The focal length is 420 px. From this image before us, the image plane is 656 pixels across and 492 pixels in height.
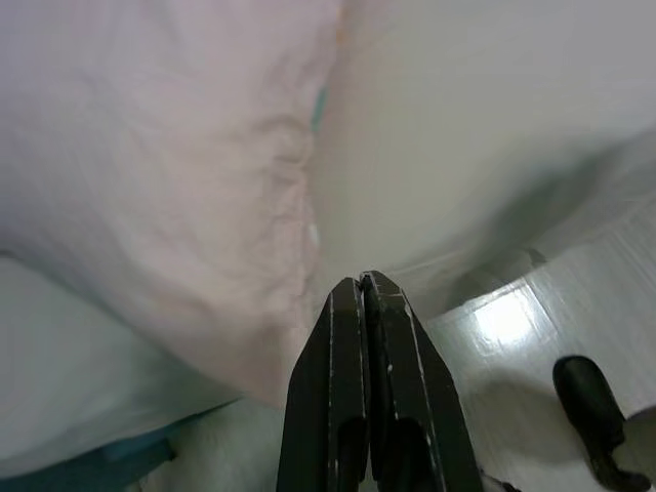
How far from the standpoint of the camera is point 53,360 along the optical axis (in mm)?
330

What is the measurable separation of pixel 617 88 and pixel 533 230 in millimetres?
112

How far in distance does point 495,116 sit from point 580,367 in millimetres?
546

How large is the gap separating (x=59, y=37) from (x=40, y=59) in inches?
0.61

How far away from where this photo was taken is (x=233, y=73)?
21.3 cm

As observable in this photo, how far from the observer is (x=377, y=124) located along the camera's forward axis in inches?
11.99

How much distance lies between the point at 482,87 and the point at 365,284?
0.254 meters

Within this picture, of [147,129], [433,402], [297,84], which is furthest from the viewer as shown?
[297,84]

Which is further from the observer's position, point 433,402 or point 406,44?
point 406,44

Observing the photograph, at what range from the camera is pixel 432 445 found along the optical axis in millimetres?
63

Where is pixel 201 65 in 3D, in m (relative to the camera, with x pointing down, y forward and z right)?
(-0.092, 0.209, -0.064)

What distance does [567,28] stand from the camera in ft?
0.967

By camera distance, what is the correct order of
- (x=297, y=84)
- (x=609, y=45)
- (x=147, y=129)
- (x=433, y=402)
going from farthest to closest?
(x=609, y=45), (x=297, y=84), (x=147, y=129), (x=433, y=402)

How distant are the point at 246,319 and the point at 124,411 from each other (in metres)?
0.190

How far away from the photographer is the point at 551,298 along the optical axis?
2.323 feet

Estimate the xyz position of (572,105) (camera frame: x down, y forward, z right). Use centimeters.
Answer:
(-10.0, 29.0, 17.3)

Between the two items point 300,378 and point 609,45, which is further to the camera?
point 609,45

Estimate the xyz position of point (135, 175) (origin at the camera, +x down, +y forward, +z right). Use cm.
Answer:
(-3.5, 20.2, -9.3)

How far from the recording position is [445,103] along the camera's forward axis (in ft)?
0.985

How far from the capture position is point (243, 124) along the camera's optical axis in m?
0.215

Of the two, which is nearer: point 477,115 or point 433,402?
point 433,402

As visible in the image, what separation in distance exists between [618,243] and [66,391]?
82.0 cm

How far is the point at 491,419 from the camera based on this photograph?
659mm
